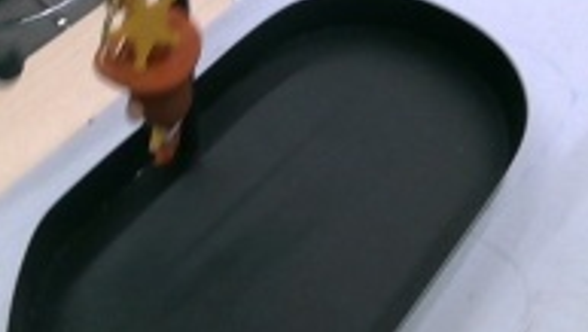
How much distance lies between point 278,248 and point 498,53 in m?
0.16

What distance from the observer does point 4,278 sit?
0.31 m

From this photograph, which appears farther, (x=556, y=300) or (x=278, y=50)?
(x=278, y=50)

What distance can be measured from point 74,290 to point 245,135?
0.12 m

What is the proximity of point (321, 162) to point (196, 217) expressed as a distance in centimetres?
7.3

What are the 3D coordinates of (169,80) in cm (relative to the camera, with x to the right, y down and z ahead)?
(-4.6, -3.1, 23.7)

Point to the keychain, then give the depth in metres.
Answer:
(147, 53), 0.234 metres

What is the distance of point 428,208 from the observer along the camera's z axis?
1.121 feet

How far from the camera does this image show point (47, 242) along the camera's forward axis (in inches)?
11.65

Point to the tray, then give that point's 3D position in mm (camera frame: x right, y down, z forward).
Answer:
[269,293], at (-12, 59, 310)

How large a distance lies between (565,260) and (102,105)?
265 mm

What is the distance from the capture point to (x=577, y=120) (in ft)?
1.27

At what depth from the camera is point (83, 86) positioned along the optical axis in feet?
1.31

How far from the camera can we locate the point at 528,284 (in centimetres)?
32.2

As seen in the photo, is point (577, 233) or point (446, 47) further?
point (446, 47)

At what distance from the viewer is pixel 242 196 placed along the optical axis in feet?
1.12

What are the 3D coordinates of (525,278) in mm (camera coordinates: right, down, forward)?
(108, 53, 324)

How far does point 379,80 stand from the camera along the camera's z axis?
0.39m
